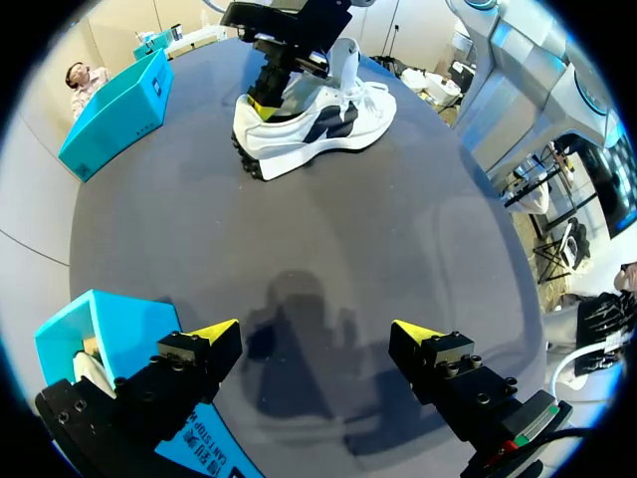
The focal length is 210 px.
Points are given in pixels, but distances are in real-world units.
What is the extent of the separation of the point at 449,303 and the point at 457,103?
2729mm

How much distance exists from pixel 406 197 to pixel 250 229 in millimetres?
237

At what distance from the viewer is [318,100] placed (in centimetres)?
22.9

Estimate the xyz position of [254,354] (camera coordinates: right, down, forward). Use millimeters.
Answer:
(-75, 133, 222)

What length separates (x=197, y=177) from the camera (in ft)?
0.955

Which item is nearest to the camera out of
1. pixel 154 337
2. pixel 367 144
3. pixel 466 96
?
pixel 154 337

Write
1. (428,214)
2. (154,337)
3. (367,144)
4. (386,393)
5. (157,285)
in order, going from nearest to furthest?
(154,337), (386,393), (157,285), (428,214), (367,144)

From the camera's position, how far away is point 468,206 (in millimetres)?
311

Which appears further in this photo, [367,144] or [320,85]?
[367,144]

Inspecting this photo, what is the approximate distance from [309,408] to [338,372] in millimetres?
63

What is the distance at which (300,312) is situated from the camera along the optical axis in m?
0.242

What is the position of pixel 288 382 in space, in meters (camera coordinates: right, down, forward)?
(-0.034, 0.168, 0.213)

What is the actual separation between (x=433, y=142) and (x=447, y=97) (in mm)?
2140

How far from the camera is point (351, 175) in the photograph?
1.007 ft

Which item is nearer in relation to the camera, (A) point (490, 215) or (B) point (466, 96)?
(A) point (490, 215)

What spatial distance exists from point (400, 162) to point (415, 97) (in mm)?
290

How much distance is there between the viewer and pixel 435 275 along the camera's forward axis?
26.7cm

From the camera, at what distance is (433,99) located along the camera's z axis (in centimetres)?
166.1

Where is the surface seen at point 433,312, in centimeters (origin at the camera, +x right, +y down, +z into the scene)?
(16.3, 9.5, 25.1)

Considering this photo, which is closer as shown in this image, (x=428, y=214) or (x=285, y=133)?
(x=285, y=133)

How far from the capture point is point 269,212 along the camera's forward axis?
10.99 inches

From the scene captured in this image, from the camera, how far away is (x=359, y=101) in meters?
0.257

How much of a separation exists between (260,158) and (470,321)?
394 millimetres
